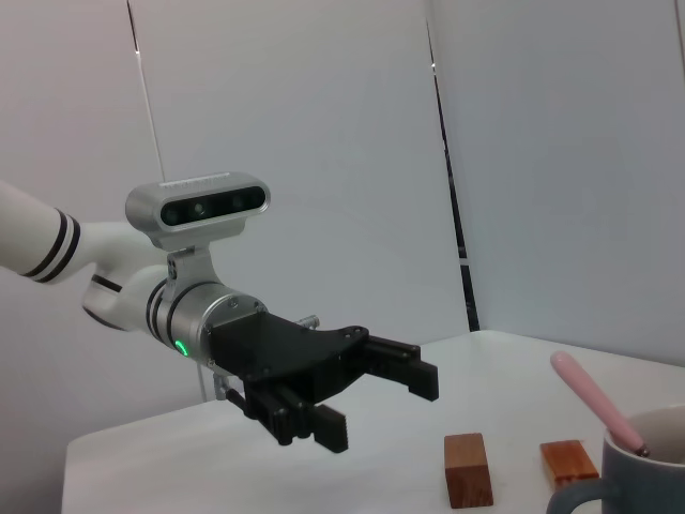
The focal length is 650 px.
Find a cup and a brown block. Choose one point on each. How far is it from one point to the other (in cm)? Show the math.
Cup: at (636, 484), depth ≈ 28.0 cm
Brown block: at (467, 473), depth ≈ 44.7 cm
Gap across the image ≈ 6.6 cm
Depth gap = 44.7 - 28.0 = 16.7 cm
Total distance = √(gap across the image² + depth gap²) = √(6.6² + 16.7²) = 18.0 cm
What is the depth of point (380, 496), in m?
0.494
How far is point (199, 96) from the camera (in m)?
0.829
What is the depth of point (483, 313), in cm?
99.2
